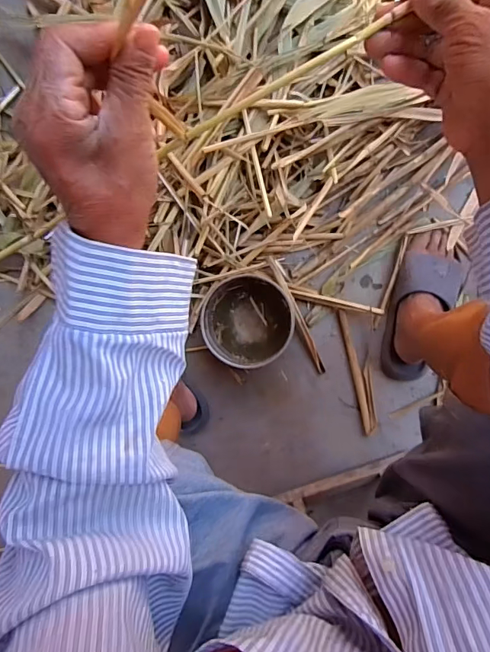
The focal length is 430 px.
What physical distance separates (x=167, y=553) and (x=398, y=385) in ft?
1.968

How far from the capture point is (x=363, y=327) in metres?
0.792

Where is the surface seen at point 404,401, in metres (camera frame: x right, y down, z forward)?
(0.296, 0.139, 0.806)

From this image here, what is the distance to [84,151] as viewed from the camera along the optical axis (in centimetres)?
23.4

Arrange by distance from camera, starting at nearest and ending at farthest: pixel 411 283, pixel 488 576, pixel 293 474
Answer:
1. pixel 488 576
2. pixel 411 283
3. pixel 293 474

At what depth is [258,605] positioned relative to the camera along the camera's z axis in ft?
1.359

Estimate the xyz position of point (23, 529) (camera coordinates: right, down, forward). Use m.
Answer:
(-0.140, 0.129, 0.277)

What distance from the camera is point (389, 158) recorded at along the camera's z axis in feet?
2.425

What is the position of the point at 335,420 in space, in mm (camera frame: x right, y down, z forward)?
(171, 177, 819)

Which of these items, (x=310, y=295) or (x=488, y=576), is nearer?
(x=488, y=576)

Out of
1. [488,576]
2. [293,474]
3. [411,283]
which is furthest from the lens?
[293,474]

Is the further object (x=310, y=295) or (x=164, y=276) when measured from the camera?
(x=310, y=295)

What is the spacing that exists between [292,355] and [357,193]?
31.9 centimetres

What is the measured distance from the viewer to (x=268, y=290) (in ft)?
2.561

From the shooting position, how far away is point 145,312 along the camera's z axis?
0.978 feet

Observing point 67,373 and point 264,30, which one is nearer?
point 67,373

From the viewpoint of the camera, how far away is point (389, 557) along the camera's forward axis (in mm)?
316

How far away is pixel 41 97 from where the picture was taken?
21.4 centimetres

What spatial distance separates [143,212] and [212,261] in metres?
0.526

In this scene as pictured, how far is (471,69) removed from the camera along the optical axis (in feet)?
0.811

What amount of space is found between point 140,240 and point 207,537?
0.965 feet

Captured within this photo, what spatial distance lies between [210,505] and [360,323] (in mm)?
470

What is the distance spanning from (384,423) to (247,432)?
0.258 meters
